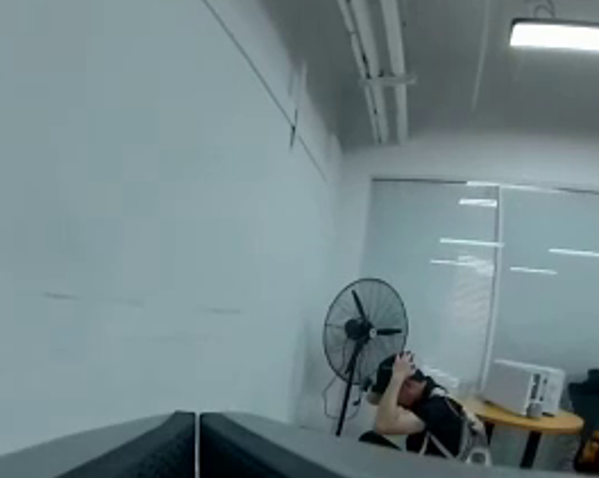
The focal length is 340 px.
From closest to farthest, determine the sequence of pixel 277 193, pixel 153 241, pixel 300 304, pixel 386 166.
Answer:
pixel 153 241
pixel 277 193
pixel 300 304
pixel 386 166

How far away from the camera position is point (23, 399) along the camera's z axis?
520 mm

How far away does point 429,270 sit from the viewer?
2905 millimetres

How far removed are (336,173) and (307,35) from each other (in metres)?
1.240

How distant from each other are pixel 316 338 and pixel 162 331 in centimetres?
201.2

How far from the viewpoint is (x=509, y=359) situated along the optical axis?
8.476 feet

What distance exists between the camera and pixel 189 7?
0.995 m

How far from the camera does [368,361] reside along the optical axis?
2.567m

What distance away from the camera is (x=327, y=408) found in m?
2.720

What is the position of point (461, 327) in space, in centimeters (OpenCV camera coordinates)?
(132.0, 68.7, 274.1)

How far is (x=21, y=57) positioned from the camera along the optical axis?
1.581 ft

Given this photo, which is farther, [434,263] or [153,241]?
[434,263]

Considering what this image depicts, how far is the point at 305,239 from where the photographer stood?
90.36 inches

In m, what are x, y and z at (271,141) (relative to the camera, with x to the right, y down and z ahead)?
(-0.129, -0.488, 1.691)

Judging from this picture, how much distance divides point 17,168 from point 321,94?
2.372 m

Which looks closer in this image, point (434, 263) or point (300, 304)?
point (300, 304)

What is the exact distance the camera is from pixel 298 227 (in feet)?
7.036

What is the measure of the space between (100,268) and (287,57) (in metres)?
1.639

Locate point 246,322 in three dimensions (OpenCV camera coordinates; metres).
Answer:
(-0.236, 0.389, 1.545)

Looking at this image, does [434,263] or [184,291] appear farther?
[434,263]

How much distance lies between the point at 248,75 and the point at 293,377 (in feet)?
6.460

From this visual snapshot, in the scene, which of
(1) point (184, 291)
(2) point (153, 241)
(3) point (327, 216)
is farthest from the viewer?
(3) point (327, 216)

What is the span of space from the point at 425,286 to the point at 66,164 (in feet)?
9.171
